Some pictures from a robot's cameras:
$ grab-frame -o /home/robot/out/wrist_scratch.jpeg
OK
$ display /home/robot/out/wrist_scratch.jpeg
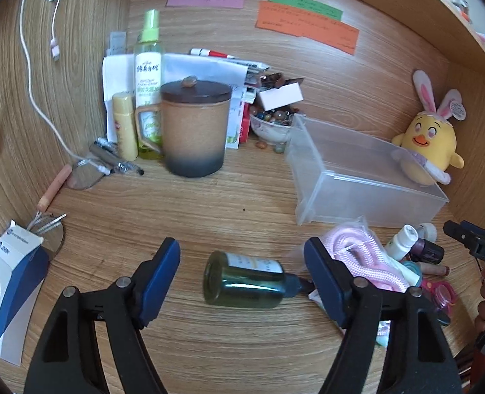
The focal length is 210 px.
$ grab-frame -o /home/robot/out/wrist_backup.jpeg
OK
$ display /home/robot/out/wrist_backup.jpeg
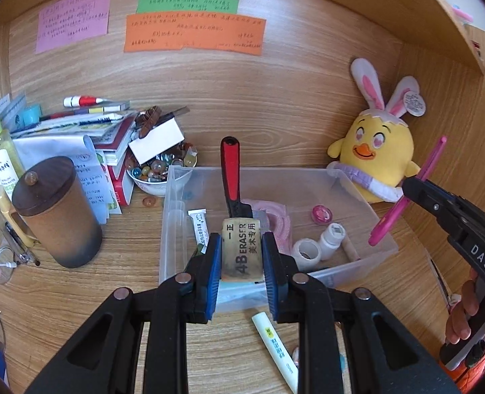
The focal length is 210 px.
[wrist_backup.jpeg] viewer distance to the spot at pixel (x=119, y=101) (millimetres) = 254
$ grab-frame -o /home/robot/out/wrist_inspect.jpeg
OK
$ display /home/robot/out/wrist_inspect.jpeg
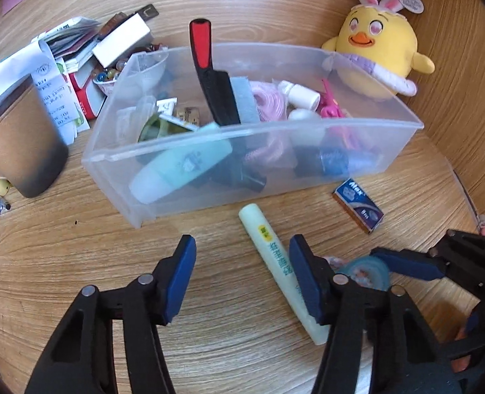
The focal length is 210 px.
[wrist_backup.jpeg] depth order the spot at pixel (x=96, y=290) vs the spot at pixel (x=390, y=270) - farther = spot at pixel (x=390, y=270)
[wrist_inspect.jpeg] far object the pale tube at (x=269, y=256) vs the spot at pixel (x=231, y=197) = spot at pixel (x=231, y=197)
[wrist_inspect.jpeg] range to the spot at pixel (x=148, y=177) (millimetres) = 104
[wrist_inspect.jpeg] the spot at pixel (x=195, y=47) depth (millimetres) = 155
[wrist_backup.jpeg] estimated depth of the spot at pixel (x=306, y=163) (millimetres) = 438
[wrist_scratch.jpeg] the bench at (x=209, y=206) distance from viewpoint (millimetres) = 240
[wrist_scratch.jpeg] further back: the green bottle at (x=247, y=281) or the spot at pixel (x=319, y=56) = spot at pixel (x=319, y=56)
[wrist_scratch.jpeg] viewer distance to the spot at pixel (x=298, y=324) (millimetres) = 148
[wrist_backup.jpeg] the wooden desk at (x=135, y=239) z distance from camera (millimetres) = 245
